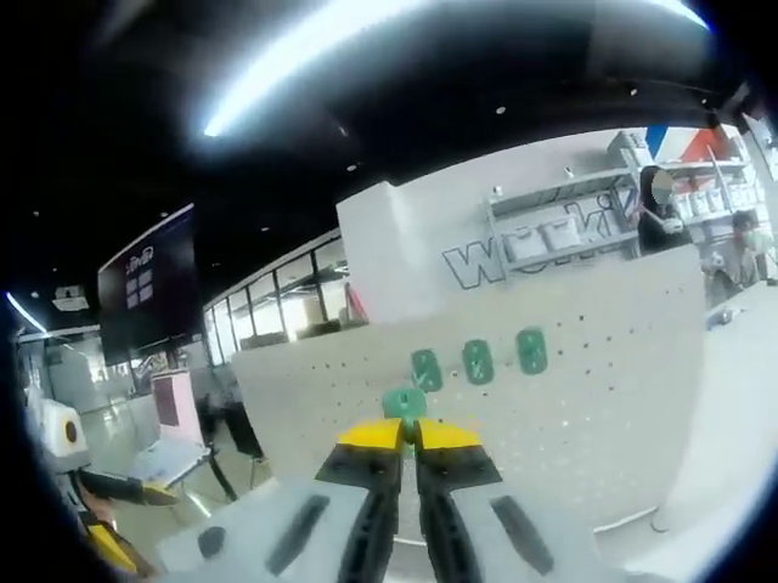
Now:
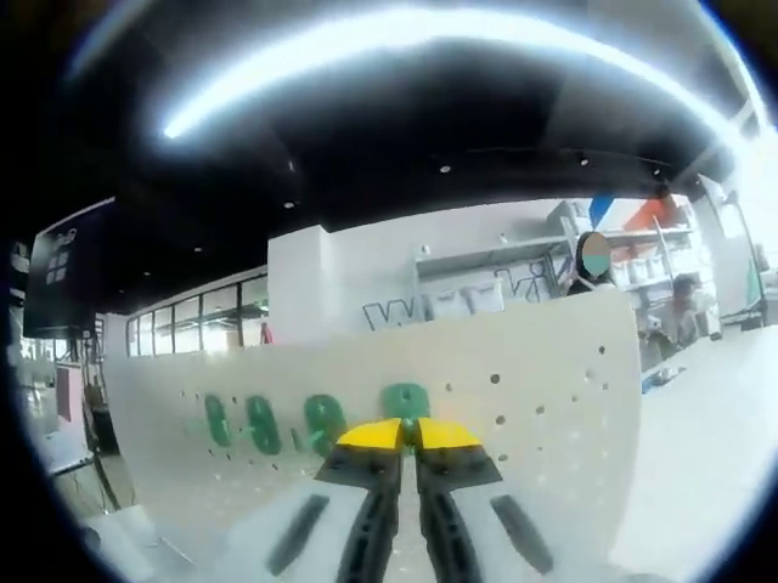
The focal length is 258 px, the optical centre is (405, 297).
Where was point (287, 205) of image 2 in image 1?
[350, 168]
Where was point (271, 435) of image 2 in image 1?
[486, 368]
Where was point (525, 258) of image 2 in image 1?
[592, 191]
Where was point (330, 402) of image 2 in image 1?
[534, 333]
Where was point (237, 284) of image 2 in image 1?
[310, 252]
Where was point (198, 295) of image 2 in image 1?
[271, 271]
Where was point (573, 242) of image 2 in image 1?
[635, 174]
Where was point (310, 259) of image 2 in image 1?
[382, 215]
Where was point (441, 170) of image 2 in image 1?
[497, 111]
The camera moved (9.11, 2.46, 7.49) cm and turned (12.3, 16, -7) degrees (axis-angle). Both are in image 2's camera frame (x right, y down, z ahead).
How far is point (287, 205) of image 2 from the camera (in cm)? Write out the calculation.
In image 1: (350, 168)
Lens distortion: too large to triangulate
Depth by eye ≈ 237.9 cm
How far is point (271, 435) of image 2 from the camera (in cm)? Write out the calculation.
In image 1: (486, 368)
Lens distortion: too large to triangulate
Depth by eye ≈ 13.8 cm
